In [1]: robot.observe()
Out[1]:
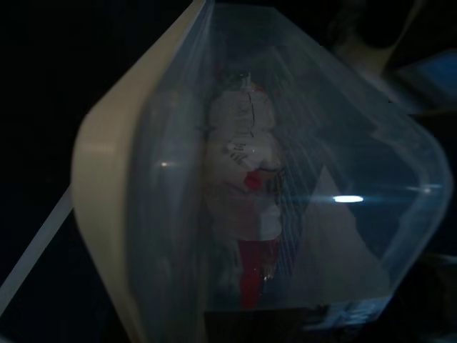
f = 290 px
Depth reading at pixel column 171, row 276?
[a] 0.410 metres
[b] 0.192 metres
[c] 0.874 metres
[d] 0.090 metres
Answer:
[d] 0.090 metres
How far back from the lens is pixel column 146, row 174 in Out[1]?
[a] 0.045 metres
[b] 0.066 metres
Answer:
[b] 0.066 metres
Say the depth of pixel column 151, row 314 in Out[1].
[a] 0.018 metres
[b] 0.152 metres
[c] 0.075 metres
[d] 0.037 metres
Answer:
[c] 0.075 metres
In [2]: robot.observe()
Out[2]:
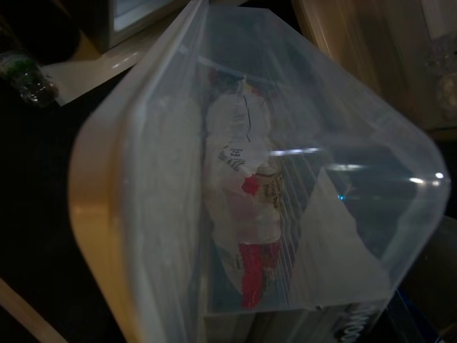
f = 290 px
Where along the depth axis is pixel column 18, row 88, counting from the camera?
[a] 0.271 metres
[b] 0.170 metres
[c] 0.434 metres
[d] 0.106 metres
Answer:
[c] 0.434 metres
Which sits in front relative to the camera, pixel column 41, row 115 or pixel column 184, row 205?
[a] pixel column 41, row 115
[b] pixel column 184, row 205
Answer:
[b] pixel column 184, row 205
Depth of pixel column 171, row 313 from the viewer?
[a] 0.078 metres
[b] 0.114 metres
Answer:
[a] 0.078 metres
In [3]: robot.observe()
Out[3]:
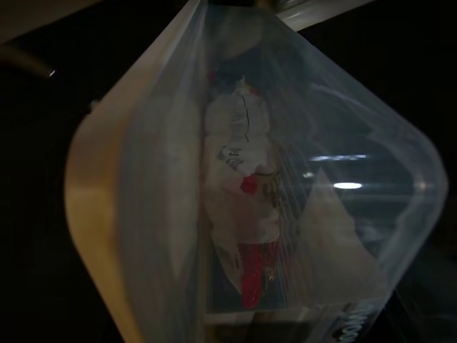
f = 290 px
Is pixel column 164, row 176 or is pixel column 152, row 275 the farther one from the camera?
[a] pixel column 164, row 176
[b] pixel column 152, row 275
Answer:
[a] pixel column 164, row 176
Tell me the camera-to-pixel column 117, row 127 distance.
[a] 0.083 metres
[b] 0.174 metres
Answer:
[a] 0.083 metres
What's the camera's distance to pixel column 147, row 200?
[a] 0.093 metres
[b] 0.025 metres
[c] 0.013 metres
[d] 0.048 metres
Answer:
[a] 0.093 metres
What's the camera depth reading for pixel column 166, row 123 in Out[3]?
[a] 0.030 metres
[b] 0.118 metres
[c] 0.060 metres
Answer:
[b] 0.118 metres
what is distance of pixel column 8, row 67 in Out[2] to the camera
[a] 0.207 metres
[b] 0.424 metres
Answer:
[b] 0.424 metres
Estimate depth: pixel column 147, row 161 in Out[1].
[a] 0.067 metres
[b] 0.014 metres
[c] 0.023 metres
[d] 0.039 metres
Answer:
[a] 0.067 metres
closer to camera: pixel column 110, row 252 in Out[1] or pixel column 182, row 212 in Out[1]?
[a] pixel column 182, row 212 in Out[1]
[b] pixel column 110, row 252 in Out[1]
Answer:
[b] pixel column 110, row 252 in Out[1]
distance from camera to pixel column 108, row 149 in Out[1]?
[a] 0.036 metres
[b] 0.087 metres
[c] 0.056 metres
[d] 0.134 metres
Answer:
[c] 0.056 metres
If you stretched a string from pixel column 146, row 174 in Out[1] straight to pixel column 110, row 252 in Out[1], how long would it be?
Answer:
0.018 metres
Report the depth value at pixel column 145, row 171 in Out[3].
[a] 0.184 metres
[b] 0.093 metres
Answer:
[b] 0.093 metres
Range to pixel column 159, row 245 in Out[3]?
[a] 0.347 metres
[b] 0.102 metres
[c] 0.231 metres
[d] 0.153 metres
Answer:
[b] 0.102 metres
